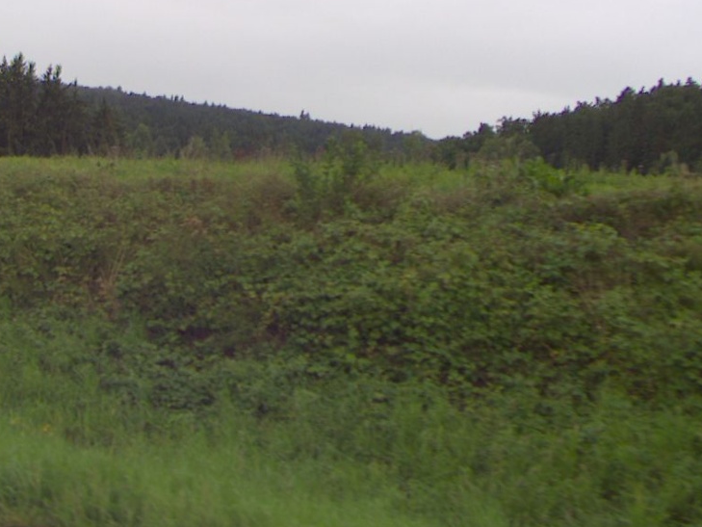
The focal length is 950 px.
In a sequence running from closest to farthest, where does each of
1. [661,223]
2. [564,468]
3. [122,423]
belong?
[564,468] < [122,423] < [661,223]

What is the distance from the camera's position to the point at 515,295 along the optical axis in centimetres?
940

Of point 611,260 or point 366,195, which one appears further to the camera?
point 366,195

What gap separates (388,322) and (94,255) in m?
3.70

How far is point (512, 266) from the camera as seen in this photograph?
9.62 m

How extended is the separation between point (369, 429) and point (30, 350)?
3.60 metres

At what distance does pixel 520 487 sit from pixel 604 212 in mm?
4253

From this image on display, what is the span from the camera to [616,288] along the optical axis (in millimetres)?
9211

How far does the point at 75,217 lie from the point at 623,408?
6.61 m

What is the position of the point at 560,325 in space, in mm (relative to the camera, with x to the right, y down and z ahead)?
(1777, 517, 9001)

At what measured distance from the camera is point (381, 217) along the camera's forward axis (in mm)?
10911

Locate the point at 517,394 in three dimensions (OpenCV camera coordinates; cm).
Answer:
(135, 106, 857)

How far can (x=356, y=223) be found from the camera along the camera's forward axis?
1065cm

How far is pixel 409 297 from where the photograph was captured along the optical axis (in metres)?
9.39

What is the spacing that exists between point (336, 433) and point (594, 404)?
212cm

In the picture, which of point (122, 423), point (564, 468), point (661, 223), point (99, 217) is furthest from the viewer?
point (99, 217)

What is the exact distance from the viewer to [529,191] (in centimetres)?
1088

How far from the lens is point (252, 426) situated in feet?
26.6

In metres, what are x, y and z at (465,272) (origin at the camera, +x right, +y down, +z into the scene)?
(1.02, 0.08, 9.43)

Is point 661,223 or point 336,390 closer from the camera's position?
point 336,390

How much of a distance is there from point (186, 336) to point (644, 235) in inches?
185

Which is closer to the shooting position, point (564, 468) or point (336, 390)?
point (564, 468)

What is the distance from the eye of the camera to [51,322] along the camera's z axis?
9862mm
